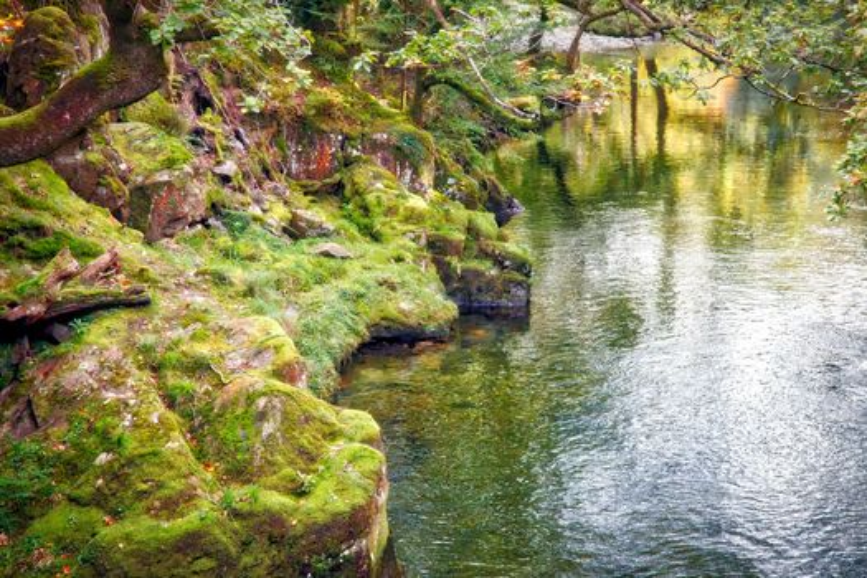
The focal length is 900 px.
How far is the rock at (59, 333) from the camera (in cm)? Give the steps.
Edge pixels: (44, 331), (71, 331)
Physical span ≈ 38.1 cm
Span in pixels = 71 − 44 = 27 px
Depth = focal length × physical span ÷ span in pixels = 900 × 38.1 ÷ 27 = 1270.0 cm
